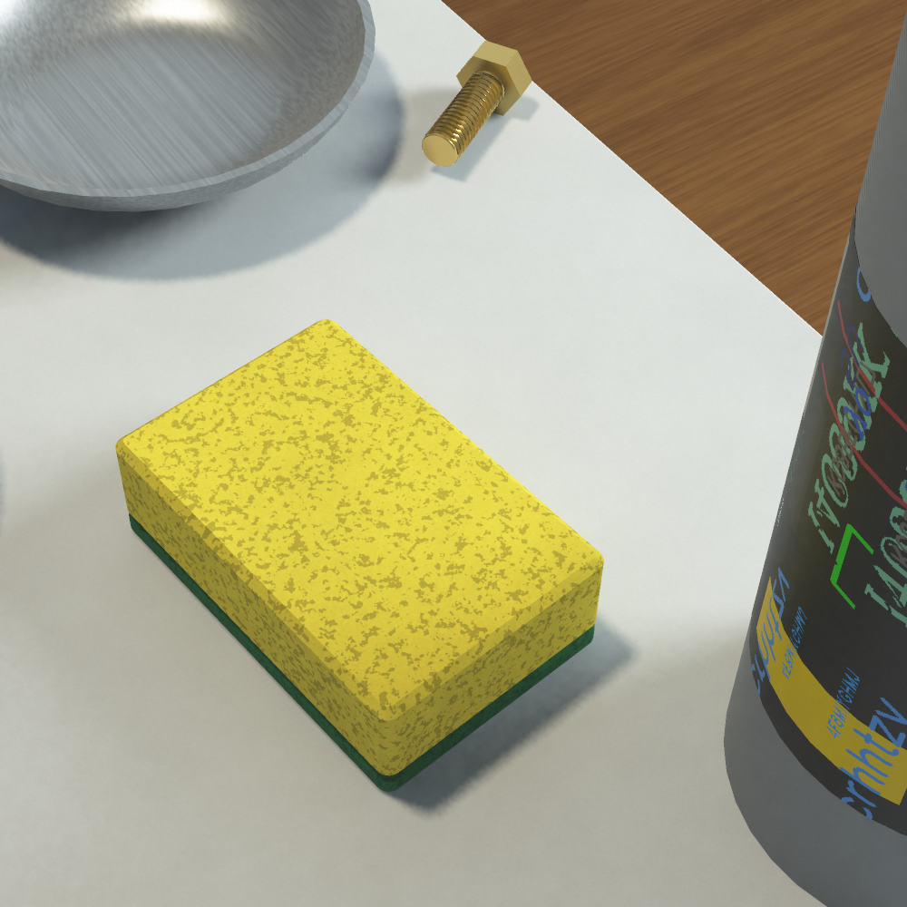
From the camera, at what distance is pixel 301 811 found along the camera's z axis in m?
0.390

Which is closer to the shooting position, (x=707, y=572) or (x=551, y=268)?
(x=707, y=572)

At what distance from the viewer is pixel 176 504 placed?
1.324 ft

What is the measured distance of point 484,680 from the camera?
1.277 ft

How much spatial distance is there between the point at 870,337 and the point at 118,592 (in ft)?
0.701

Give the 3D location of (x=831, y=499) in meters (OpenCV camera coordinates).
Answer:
(0.065, 0.008, 0.307)

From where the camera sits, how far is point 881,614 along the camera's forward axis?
0.306 m

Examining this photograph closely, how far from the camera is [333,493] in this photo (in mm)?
405

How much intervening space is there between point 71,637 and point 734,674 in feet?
0.510

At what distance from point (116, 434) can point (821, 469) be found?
212 millimetres

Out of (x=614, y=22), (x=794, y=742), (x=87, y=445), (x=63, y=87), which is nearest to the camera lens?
(x=794, y=742)

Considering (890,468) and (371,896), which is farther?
(371,896)

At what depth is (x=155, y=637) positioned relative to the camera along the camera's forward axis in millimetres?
418

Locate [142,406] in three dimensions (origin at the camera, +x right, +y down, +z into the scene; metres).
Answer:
(-0.081, -0.012, 0.464)

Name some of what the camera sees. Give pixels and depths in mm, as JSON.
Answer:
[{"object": "sponge", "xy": [361, 549], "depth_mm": 395}]

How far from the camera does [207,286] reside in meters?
0.493

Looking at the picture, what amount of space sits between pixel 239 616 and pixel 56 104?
0.673ft

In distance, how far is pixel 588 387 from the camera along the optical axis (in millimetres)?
472
